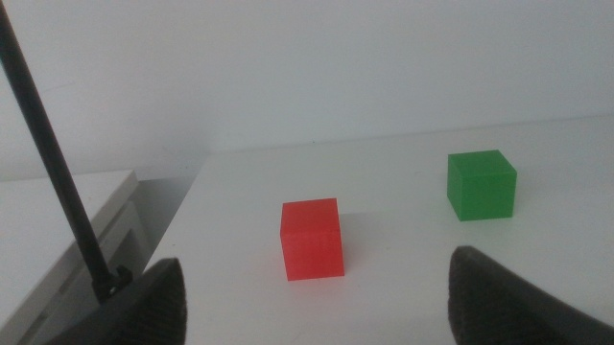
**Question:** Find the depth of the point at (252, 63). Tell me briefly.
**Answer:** Maybe 60.1 centimeters.

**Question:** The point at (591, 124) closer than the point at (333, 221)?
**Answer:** no

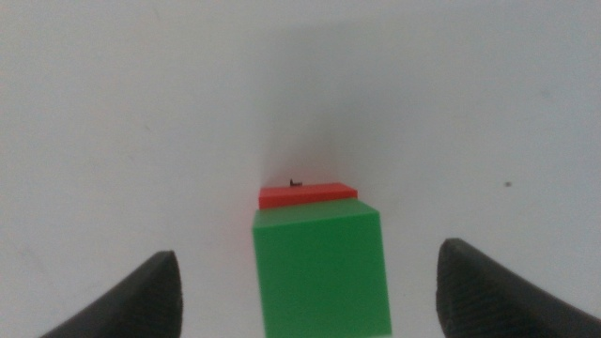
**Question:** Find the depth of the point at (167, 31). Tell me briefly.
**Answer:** Maybe 22.9 centimeters.

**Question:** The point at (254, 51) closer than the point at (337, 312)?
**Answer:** no

